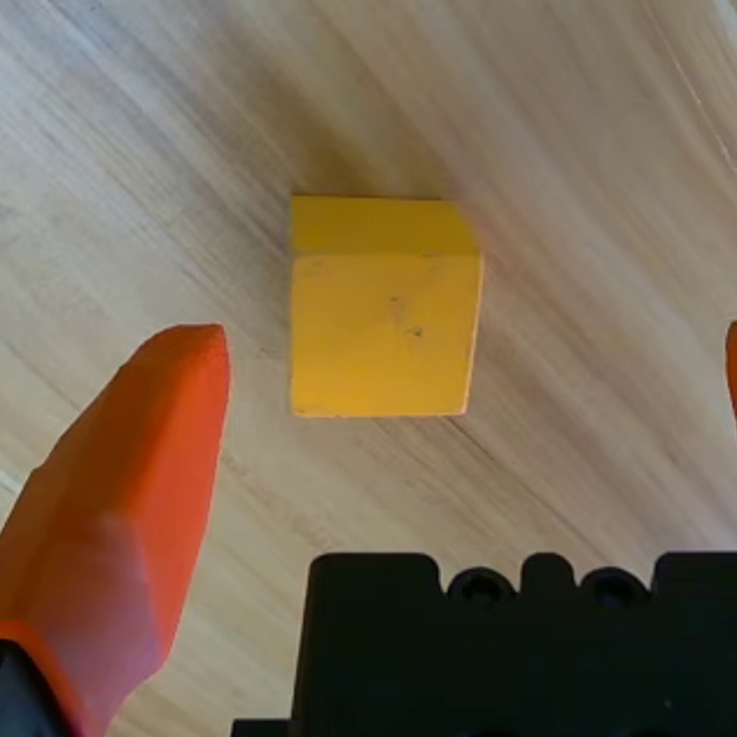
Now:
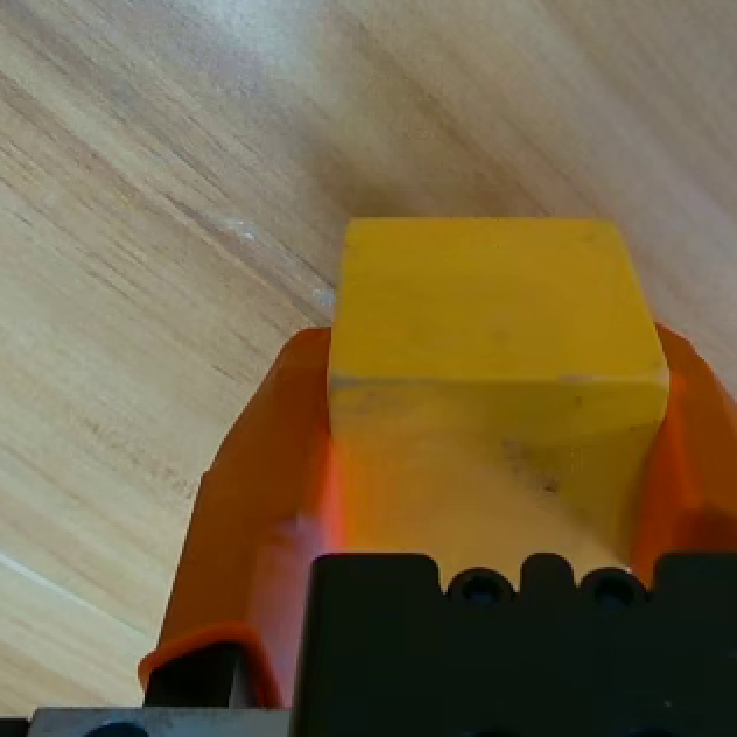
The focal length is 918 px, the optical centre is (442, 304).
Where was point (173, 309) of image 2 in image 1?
[239, 301]
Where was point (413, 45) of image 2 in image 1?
[431, 124]
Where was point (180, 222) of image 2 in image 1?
[257, 236]
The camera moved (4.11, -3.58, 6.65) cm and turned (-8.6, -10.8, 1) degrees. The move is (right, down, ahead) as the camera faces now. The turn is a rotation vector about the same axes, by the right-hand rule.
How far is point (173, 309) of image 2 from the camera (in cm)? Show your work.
In image 1: (239, 301)
Lens distortion: small
Without the rotation = (239, 301) rotated by (8.6, 10.8, -1) degrees = (413, 165)
Shift in x = 413 - 173 = 240 px
Pixels from centre = 413 - 442 = -29 px
Depth = (focal length · move right - pixels from centre · move ahead) / shift = (918 · 4.11 - (-29) · 6.65) / 240 = (3772.98 - (-192.85)) / 240 = 3965.83 / 240 = 16.5 cm
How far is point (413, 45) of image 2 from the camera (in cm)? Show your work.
In image 1: (431, 124)
Lens distortion: small
Without the rotation = (431, 124) rotated by (8.6, 10.8, -1) degrees = (605, -30)
Shift in x = 605 - 413 = 192 px
Pixels from centre = 605 - 442 = 163 px
Depth = (focal length · move right - pixels from centre · move ahead) / shift = (918 · 4.11 - 163 · 6.65) / 192 = (3772.98 - 1083.95) / 192 = 2689.03 / 192 = 14.0 cm
